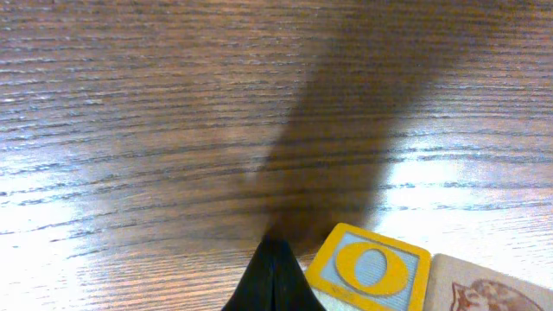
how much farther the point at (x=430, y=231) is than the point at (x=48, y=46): 5.0 cm
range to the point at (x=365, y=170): 9.2 cm
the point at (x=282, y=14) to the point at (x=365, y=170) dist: 5.4 cm
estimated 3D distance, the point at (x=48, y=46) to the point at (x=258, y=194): 6.3 cm
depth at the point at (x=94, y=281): 8.6 cm
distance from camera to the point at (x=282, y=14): 6.9 cm
